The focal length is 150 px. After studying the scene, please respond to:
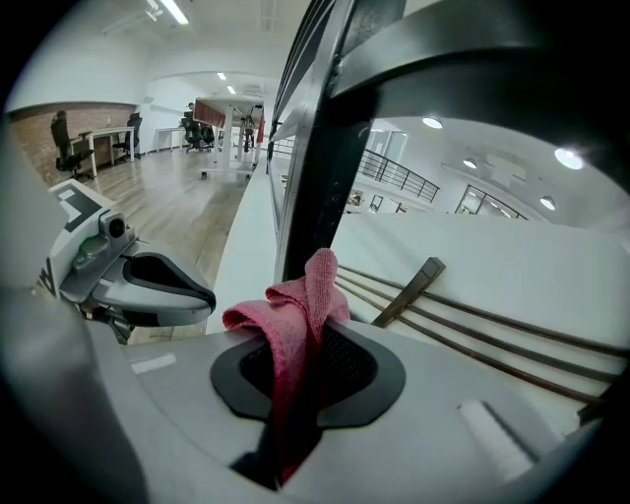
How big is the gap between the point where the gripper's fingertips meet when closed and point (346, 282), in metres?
2.113

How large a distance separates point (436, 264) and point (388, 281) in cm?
57.6

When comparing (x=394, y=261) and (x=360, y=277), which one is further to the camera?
(x=360, y=277)

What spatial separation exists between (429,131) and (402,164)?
4.582 feet

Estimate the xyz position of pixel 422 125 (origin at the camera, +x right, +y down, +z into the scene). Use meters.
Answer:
(3.028, -3.455, 2.929)

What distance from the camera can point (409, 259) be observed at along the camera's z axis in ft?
4.064

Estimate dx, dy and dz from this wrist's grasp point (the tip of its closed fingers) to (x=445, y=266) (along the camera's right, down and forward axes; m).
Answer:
(1.013, 0.100, 0.825)

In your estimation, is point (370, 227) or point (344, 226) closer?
point (370, 227)

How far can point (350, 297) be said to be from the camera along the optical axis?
2004 millimetres

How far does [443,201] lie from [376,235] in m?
5.288

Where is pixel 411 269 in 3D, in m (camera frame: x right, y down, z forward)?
(0.879, 0.207, 1.212)

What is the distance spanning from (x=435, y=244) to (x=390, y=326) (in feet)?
3.173

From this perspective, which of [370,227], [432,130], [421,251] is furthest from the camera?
[432,130]

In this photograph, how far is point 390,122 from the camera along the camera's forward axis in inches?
119.11

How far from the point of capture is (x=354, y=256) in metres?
2.007

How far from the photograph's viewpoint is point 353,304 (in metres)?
1.927

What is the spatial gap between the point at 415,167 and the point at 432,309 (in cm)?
492.8

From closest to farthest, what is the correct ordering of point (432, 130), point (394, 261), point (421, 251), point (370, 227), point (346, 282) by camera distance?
point (421, 251) → point (394, 261) → point (370, 227) → point (346, 282) → point (432, 130)

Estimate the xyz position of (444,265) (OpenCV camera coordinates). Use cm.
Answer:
(100.0, 14.5, 93.7)

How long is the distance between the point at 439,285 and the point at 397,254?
0.510 meters

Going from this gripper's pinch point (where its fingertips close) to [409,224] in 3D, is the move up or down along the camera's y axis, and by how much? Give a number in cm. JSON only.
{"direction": "up", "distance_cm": 26.0}

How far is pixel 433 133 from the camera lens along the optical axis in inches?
121.59

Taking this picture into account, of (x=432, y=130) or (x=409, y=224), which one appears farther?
(x=432, y=130)

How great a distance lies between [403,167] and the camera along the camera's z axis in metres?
3.798

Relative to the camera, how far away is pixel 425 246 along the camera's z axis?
110.1 cm

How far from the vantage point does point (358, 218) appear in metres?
1.962
